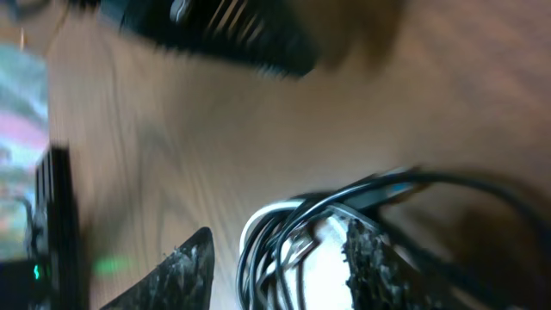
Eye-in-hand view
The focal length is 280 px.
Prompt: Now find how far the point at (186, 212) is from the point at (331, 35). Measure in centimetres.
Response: I get 17.4 centimetres.

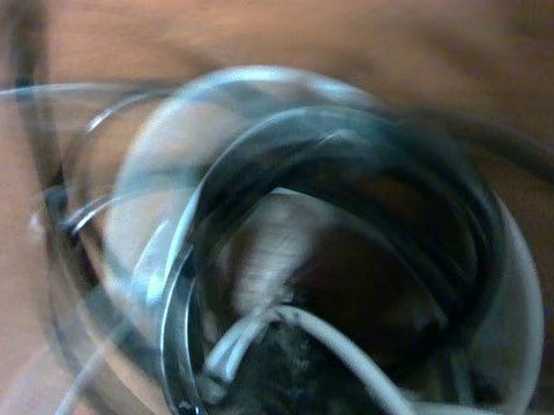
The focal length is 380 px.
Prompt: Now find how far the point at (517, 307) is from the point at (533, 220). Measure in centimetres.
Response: I get 1.9 centimetres.

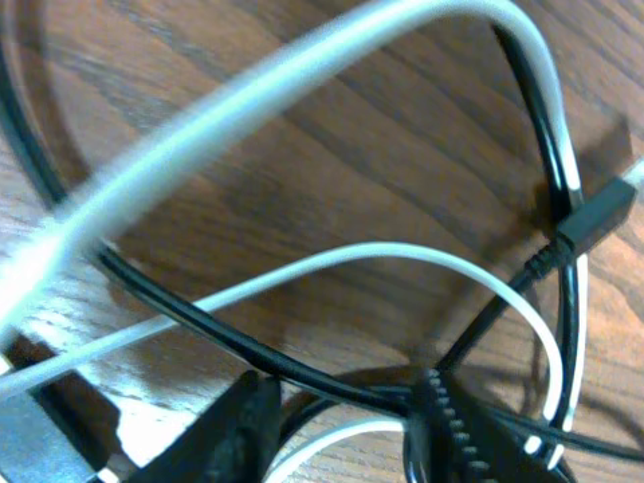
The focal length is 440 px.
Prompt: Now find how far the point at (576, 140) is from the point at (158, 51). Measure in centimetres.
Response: I get 10.6 centimetres.

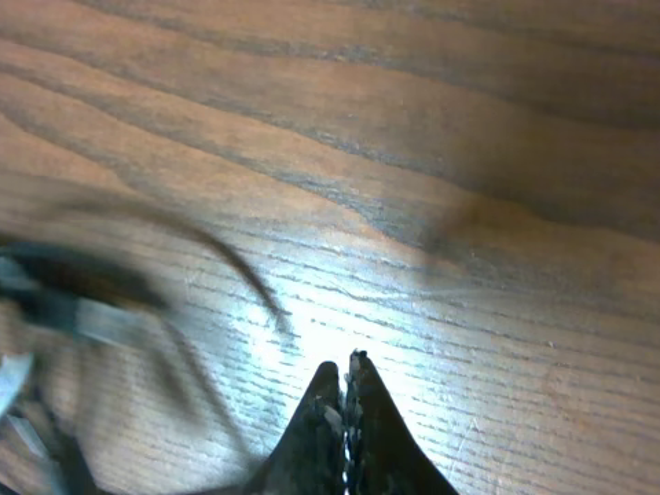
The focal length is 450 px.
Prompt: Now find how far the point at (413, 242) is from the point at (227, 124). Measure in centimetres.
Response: I get 6.6 centimetres.

